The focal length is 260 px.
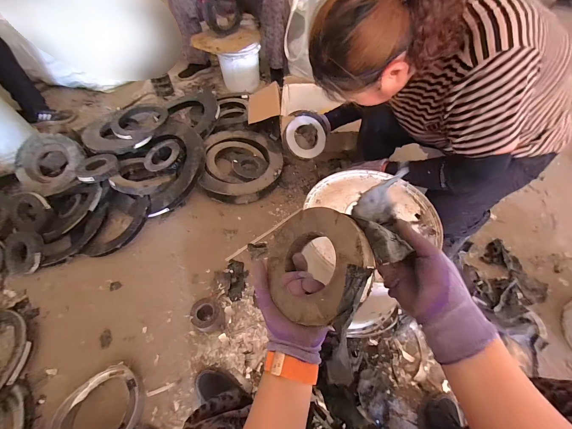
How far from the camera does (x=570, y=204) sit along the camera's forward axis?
41.00 inches

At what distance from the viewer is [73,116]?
1388 mm

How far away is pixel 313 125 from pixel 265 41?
2.933ft

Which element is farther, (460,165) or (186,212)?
(186,212)

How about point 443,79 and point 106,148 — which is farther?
point 106,148

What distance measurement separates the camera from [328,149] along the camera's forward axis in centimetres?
118.9

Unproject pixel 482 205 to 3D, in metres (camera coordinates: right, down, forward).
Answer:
(0.466, -0.022, 0.606)

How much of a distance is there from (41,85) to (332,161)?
75.06 inches

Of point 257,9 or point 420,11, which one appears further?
point 257,9

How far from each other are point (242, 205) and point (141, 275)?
1.459 ft

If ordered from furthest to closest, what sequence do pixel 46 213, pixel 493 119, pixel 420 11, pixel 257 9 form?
pixel 257 9, pixel 46 213, pixel 493 119, pixel 420 11

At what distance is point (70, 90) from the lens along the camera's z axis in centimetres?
158.4

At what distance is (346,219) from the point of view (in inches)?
12.36

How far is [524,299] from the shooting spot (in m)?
0.823

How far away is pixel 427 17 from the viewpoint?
0.394 metres

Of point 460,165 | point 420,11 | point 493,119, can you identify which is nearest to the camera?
point 420,11

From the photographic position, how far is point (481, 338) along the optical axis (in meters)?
0.249

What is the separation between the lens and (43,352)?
74.2 centimetres

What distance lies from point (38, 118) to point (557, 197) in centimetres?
238.6

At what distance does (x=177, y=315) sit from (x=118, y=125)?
2.689 feet

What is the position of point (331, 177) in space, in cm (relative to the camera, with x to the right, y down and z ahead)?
(11.2, -9.2, 63.2)

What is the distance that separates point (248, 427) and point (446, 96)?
597mm

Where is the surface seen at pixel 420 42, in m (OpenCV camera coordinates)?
(0.217, -0.278, 0.413)
